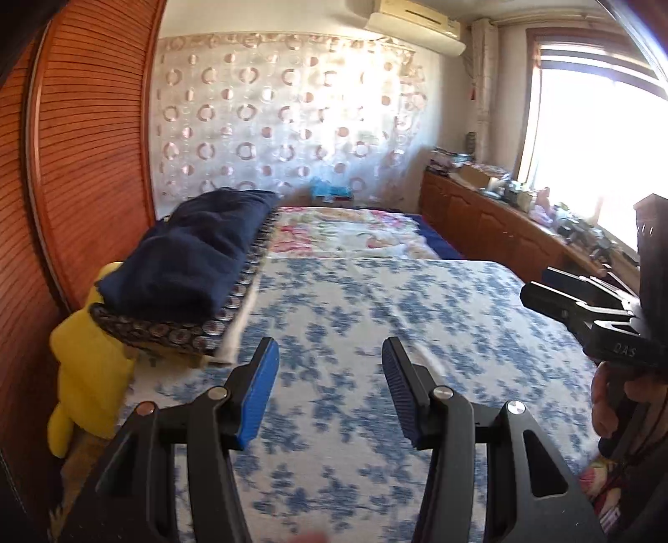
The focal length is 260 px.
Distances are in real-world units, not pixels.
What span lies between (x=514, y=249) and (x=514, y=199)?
52.4 centimetres

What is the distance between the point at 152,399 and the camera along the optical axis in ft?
0.590

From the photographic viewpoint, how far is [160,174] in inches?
64.72

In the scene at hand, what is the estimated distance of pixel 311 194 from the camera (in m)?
2.041

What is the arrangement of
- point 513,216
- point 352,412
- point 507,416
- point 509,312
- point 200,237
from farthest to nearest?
point 513,216
point 509,312
point 200,237
point 352,412
point 507,416

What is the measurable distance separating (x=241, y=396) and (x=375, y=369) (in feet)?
0.667

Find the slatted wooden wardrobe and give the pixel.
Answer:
(84, 166)

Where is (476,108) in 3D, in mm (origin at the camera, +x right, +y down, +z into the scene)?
(1280, -1503, 1649)

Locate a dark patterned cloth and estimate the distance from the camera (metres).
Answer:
(201,330), 0.191 metres

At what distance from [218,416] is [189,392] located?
0.183 metres

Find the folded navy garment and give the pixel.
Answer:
(196, 254)

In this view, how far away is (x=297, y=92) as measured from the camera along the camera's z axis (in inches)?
62.11

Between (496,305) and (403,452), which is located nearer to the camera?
(403,452)

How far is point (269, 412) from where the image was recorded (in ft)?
0.653

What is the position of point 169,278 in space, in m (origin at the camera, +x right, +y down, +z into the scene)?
(-0.143, 0.001, 0.194)

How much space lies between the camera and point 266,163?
184.9 centimetres

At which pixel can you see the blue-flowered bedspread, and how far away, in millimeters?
(418, 318), 328 millimeters

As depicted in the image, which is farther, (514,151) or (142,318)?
(514,151)

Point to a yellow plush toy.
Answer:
(90, 368)

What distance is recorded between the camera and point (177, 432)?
0.057m

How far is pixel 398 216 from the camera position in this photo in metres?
1.513

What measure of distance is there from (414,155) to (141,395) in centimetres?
239.0
